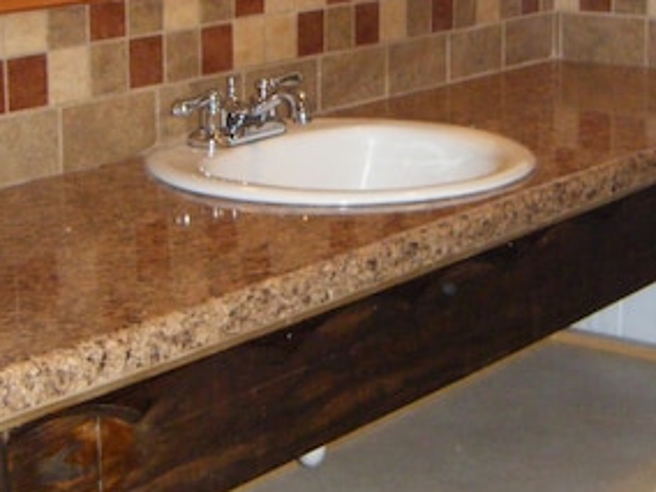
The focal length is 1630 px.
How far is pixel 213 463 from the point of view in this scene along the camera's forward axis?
1.50 meters

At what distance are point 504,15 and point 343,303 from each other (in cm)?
124

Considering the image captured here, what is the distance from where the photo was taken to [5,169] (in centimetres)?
191

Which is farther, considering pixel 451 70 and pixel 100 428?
pixel 451 70

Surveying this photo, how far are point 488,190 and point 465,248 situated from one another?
10 cm

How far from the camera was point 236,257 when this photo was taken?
1.59m

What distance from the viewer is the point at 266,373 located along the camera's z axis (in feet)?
5.11

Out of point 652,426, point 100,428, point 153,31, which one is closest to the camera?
point 100,428

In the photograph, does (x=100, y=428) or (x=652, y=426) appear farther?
(x=652, y=426)

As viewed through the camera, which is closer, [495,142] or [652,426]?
[495,142]

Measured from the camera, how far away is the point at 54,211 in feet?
5.95

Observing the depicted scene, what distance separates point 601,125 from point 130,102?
667 millimetres

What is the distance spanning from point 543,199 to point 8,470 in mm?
810

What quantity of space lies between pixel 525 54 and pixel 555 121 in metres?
0.52

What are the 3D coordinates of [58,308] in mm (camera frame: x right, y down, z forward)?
(-236, 54, 1433)

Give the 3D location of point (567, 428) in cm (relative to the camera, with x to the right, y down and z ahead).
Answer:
(36, 27, 244)

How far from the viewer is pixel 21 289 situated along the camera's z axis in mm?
1497

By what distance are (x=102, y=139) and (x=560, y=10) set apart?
44.4 inches

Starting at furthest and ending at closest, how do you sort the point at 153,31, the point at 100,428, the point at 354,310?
the point at 153,31 → the point at 354,310 → the point at 100,428

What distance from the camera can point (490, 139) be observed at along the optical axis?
211 cm

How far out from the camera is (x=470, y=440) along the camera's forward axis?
2369 millimetres

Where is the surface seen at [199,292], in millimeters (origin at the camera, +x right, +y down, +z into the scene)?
(-116, 41, 1473)

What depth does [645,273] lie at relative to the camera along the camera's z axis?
2.21 m
